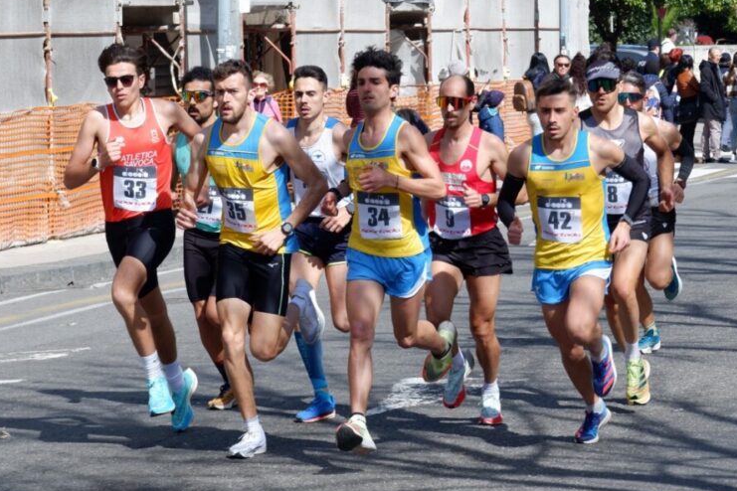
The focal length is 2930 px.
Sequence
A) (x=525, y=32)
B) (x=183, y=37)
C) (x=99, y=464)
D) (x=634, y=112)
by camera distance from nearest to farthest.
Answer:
(x=99, y=464)
(x=634, y=112)
(x=183, y=37)
(x=525, y=32)

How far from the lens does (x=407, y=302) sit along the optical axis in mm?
14205

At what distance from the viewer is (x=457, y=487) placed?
41.5 feet

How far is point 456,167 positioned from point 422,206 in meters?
0.89

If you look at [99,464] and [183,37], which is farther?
[183,37]

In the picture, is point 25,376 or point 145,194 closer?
point 145,194

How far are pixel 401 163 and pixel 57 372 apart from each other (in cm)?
520

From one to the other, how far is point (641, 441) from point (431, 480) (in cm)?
160

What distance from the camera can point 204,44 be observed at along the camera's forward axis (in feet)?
141

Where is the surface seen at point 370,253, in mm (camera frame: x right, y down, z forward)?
(10, 41, 14133)

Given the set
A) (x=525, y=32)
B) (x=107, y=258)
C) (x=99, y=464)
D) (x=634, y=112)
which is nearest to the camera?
(x=99, y=464)

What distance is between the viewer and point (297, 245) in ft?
53.2

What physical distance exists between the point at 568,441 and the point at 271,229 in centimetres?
177

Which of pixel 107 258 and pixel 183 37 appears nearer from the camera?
pixel 107 258

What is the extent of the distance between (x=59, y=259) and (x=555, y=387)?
45.1 ft

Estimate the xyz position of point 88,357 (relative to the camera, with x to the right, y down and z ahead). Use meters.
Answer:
(-1.88, 0.75, 19.56)

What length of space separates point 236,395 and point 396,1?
38.2 meters

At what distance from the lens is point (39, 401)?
659 inches

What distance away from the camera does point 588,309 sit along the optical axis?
13807 mm

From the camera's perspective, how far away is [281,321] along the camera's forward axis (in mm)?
14222

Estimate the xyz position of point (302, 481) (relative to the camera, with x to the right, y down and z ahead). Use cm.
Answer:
(-29, 104, 1295)

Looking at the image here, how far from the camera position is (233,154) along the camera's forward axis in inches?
561

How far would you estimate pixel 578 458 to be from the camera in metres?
13.5
